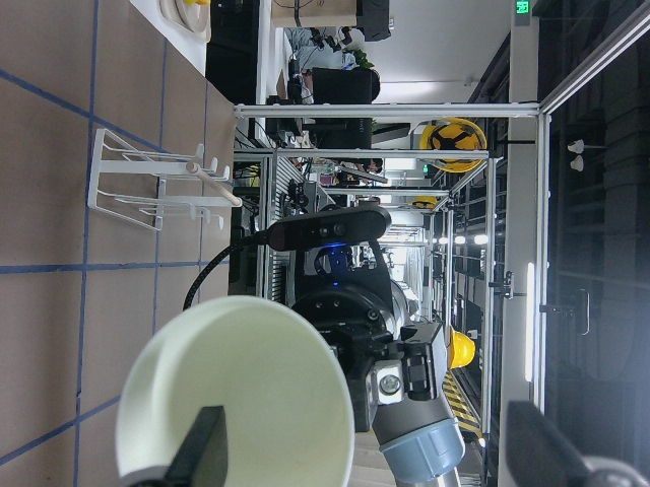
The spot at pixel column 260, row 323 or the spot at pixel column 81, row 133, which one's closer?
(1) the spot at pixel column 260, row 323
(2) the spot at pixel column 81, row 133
(1) the spot at pixel column 260, row 323
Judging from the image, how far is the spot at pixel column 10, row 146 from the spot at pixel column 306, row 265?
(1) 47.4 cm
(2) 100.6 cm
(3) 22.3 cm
(1) 47.4 cm
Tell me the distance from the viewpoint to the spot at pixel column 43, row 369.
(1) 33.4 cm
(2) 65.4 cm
(2) 65.4 cm
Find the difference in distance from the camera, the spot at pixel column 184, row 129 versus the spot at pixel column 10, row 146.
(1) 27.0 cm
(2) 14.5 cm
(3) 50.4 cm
(3) 50.4 cm
